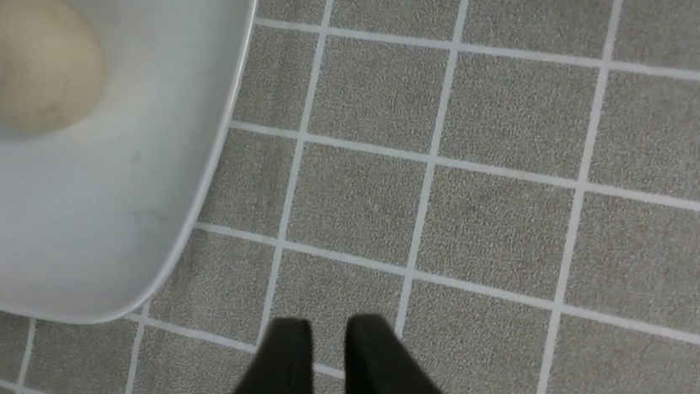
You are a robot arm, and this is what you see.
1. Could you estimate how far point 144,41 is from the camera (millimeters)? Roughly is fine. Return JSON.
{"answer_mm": 298}
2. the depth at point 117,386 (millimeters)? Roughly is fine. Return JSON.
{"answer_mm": 299}
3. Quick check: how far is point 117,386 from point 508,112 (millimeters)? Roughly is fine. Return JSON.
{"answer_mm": 182}
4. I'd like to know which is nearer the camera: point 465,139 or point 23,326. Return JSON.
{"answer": "point 465,139"}
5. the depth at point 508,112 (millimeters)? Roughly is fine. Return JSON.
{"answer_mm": 267}
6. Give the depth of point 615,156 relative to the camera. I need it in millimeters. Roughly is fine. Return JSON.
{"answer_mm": 257}
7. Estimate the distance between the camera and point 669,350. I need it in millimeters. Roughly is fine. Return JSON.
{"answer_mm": 250}
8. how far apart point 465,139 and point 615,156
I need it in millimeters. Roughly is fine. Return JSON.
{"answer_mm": 48}
